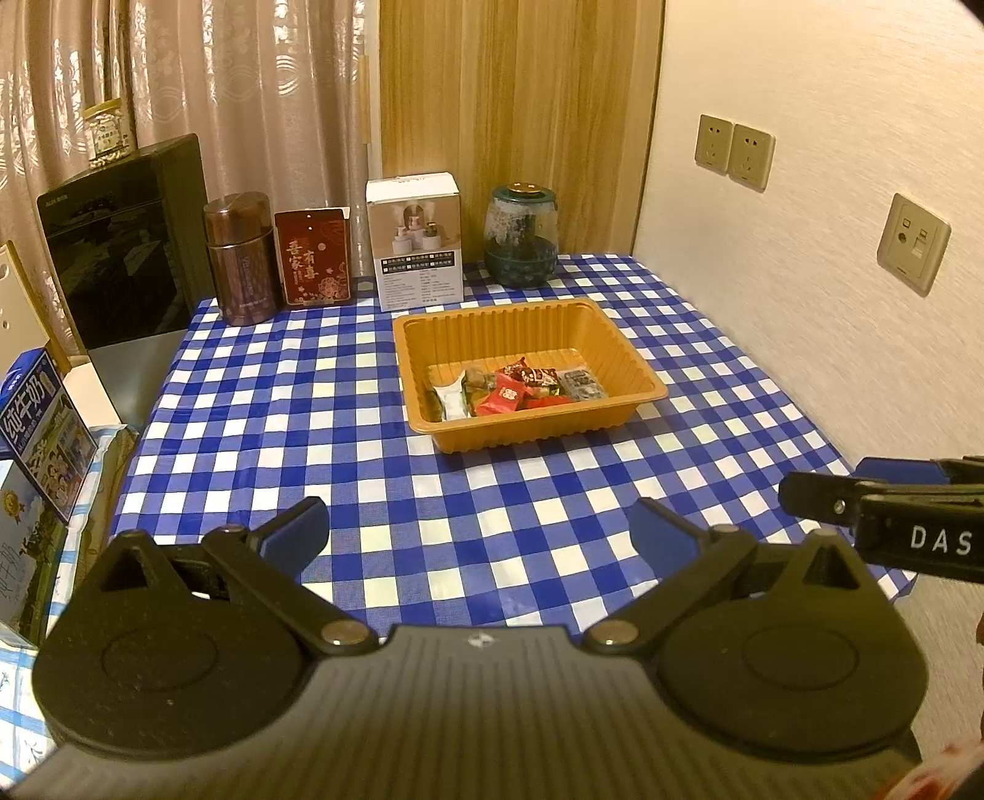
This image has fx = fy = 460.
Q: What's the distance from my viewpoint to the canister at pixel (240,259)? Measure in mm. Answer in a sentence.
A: The distance from the camera to the canister at pixel (240,259) is 596 mm.
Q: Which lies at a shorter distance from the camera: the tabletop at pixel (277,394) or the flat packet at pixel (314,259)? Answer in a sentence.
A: In this photo, of the tabletop at pixel (277,394) and the flat packet at pixel (314,259), the one closer to the camera is the tabletop.
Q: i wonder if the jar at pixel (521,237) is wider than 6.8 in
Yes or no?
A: No
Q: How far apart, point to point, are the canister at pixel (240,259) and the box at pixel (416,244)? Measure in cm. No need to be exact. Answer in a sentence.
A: From the canister at pixel (240,259) to the box at pixel (416,244) it is 27 cm.
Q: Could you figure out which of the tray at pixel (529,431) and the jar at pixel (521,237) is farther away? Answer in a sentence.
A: Between the tray at pixel (529,431) and the jar at pixel (521,237), the one lying at greater depth is the jar.
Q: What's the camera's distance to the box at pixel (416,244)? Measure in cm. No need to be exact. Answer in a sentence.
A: The box at pixel (416,244) lies at roughly 64 cm from the camera.
